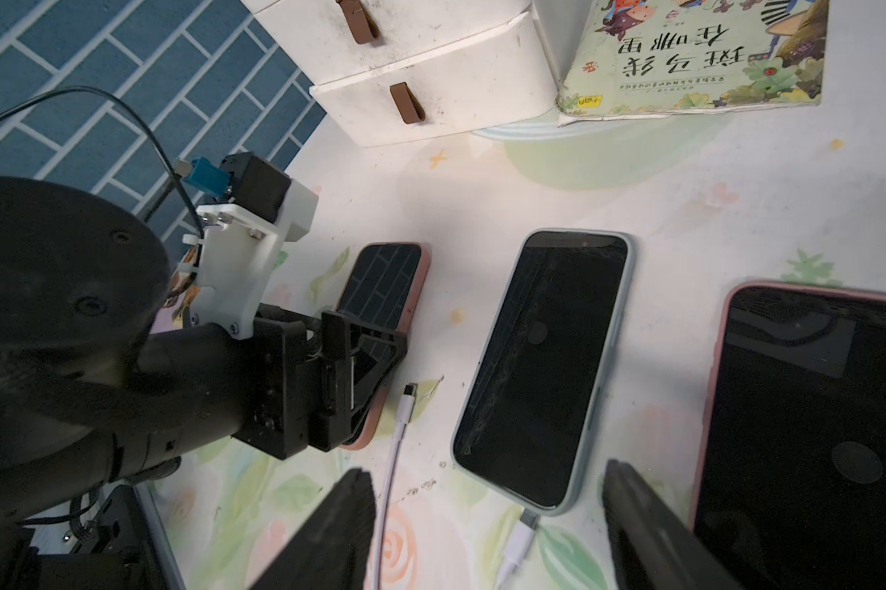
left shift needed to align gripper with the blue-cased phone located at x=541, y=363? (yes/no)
no

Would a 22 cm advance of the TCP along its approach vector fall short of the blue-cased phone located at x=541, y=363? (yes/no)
no

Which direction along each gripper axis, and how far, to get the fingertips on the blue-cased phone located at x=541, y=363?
3.5 cm right; 6.0 cm down; 11.2 cm forward

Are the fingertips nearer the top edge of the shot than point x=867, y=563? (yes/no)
yes

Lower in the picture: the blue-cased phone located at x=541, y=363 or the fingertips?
the fingertips

